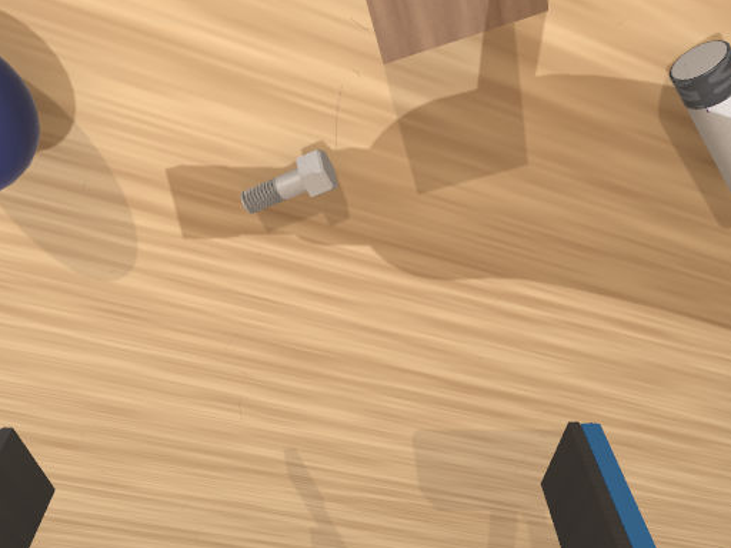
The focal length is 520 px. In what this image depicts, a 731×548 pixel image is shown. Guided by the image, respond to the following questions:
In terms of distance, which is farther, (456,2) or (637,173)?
(637,173)

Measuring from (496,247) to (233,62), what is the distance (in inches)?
4.22

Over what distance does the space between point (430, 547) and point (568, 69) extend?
319 mm

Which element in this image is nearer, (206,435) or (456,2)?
(456,2)

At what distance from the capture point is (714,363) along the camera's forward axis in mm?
233

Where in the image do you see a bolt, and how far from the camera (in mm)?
[306,177], 156 mm

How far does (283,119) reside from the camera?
0.157 metres

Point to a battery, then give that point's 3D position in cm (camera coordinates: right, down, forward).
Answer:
(728, 119), at (9.9, -4.2, 14.5)

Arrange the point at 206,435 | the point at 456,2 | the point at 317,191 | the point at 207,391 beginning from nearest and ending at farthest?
the point at 456,2 < the point at 317,191 < the point at 207,391 < the point at 206,435

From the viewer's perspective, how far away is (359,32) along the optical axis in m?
0.142

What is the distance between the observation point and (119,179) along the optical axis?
6.64 inches

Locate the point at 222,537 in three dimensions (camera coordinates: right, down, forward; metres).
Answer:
(-0.096, 0.175, 0.341)

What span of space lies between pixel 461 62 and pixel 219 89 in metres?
0.070

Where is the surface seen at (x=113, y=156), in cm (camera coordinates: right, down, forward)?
(-8.0, -3.7, 16.3)

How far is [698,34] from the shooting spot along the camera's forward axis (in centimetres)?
14.4

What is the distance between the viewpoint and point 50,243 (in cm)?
18.5

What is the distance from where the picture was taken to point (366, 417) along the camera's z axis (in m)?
0.256

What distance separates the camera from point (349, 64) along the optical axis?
5.79 inches

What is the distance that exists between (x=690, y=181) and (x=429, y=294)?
0.095 metres
